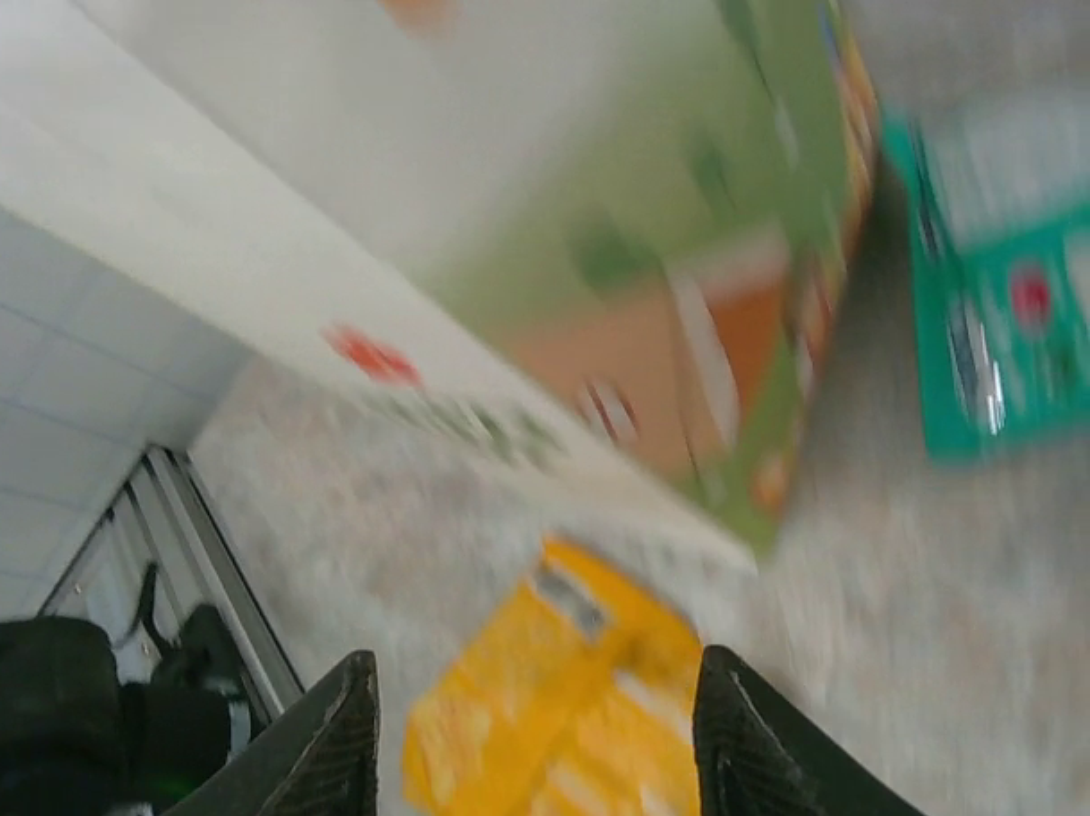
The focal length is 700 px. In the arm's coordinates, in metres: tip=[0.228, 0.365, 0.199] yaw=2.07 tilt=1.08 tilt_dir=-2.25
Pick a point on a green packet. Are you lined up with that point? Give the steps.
Green packet: at (996, 174)
Spot straight below the gripper: (869, 757)
Gap right in the image ~ 0.089 m
Gap up in the image ~ 0.176 m
Image right, in the arm's axes = (cos(yaw), sin(yaw)) = (cos(2.07), sin(2.07)) = (-0.479, 0.878)
Image up, in the arm's axes = (-sin(yaw), cos(yaw)) = (-0.878, -0.479)
Move = gap right * image right + gap up * image up = 0.089 * (-0.479, 0.878) + 0.176 * (-0.878, -0.479) = (-0.197, -0.006) m
Target = tip + move = (0.228, 0.365) + (-0.197, -0.006) = (0.031, 0.359) m
Distance to move = sqrt((-0.197)**2 + (-0.006)**2) = 0.197 m
Lined up (within 0.02 m)? 0.197 >= 0.02, so no
